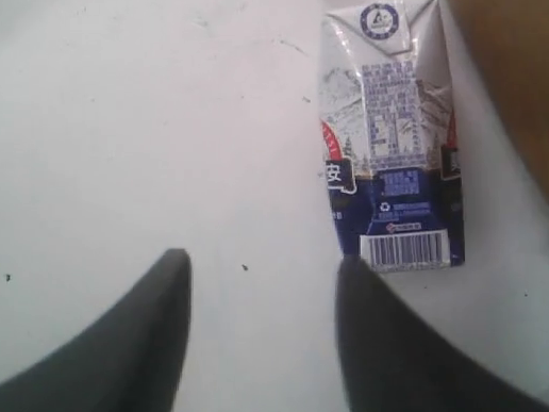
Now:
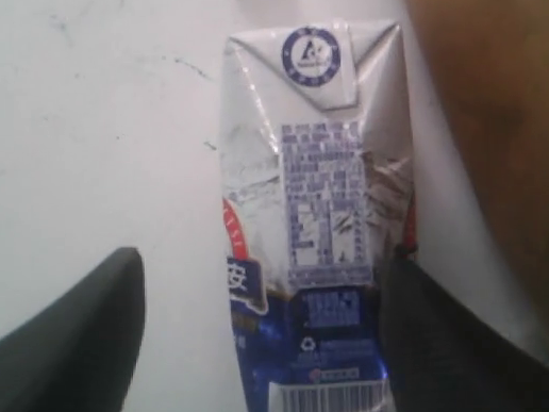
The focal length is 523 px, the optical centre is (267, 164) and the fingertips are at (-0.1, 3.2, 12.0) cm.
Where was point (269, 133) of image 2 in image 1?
[354, 71]
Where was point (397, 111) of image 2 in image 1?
[438, 54]
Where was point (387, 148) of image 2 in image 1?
[433, 78]
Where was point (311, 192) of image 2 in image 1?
[382, 107]
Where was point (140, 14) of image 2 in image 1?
[256, 12]
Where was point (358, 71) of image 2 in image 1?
[410, 29]
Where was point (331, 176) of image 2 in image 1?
[395, 96]
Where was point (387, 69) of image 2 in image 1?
[430, 27]
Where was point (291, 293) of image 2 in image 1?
[372, 174]
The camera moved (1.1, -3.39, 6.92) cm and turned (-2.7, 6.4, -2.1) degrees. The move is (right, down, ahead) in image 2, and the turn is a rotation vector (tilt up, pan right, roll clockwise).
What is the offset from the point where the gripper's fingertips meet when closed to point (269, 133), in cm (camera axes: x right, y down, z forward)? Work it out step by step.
Match in image 1: (354, 71)
Lens distortion: small
Without the rotation = (354, 71) rotated by (2.7, -6.4, 2.1) degrees = (299, 49)
Shift in y = 49 - 133 = -84 px
Pixels from centre = 49 - 164 = -115 px
Depth = (focal length * move down - pixels from centre * move ahead) / shift = (523 * (-3.39) - (-115) * 6.92) / (-84) = (-1772.97 - (-795.8)) / (-84) = -977.17 / (-84) = 11.6 cm
Right of the camera = (x - centre x) * depth / focal length = (269 - 267) * 11.6 / 523 = 0.0 cm
Down from the camera = (y - centre y) * depth / focal length = (133 - 164) * 11.6 / 523 = -0.7 cm
From the fingertips = (right, down, depth) - fingertips = (0.0, -0.7, 11.6) - (-0.1, 3.2, 12.0) = (0.1, -3.9, -0.4) cm
Between the fingers? no
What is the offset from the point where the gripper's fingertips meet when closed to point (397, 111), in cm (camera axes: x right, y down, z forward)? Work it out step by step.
Match in image 1: (438, 54)
Lens distortion: small
Without the rotation = (438, 54) rotated by (2.7, -6.4, 2.1) degrees = (381, 37)
Shift in y = 37 - 111 = -74 px
Pixels from centre = 37 - 164 = -127 px
Depth = (focal length * move down - pixels from centre * move ahead) / shift = (523 * (-3.39) - (-127) * 6.92) / (-74) = (-1772.97 - (-878.84)) / (-74) = -894.13 / (-74) = 12.1 cm
Right of the camera = (x - centre x) * depth / focal length = (397 - 267) * 12.1 / 523 = 3.0 cm
Down from the camera = (y - centre y) * depth / focal length = (111 - 164) * 12.1 / 523 = -1.2 cm
From the fingertips = (right, down, depth) - fingertips = (3.0, -1.2, 12.1) - (-0.1, 3.2, 12.0) = (3.1, -4.4, 0.1) cm
Between the fingers? no
